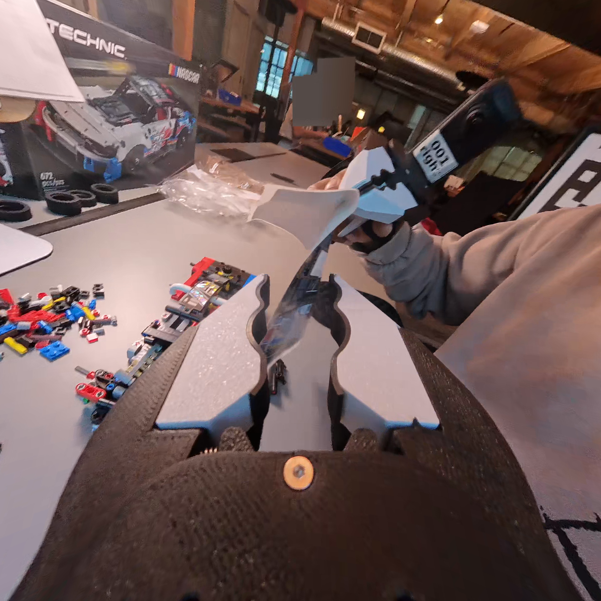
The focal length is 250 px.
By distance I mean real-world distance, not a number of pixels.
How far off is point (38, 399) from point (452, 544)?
11.96 inches

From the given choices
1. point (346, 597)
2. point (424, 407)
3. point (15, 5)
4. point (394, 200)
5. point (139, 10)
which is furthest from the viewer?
point (139, 10)

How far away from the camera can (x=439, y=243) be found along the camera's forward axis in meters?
0.41

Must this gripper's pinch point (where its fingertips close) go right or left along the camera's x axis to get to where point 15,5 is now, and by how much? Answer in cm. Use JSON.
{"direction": "left", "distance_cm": 31.9}

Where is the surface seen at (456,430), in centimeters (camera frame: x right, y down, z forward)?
(3.8, 3.2, 6.2)

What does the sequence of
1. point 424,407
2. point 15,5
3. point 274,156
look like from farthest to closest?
point 274,156 → point 15,5 → point 424,407

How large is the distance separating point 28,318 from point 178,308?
0.15 metres

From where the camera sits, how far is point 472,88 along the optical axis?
3370 mm

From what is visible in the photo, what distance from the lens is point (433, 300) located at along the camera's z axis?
0.41 meters

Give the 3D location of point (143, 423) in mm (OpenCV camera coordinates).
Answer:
(-39, 30, 62)

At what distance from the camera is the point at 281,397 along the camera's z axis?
0.954 ft

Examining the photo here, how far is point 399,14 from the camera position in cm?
478.0

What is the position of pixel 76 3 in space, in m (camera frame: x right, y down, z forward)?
(-0.700, -0.928, 0.788)

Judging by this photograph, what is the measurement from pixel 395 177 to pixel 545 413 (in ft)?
0.77

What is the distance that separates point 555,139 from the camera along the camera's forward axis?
15.560 feet

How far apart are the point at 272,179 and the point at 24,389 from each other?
0.92m

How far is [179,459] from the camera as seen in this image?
0.06 m

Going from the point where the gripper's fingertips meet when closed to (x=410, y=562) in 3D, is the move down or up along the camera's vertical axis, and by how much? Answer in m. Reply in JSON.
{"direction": "down", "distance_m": 0.056}

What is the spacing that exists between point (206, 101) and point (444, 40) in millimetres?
5262

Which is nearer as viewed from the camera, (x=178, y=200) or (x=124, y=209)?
(x=124, y=209)

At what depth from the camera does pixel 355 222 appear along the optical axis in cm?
21.3

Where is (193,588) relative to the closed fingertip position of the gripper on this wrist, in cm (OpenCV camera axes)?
(-1.6, 5.7, -11.5)

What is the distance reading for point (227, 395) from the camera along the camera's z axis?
0.227 feet

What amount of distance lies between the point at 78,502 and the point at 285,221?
0.14 m

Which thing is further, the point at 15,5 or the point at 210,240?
the point at 210,240

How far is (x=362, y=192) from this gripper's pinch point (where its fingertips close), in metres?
0.07
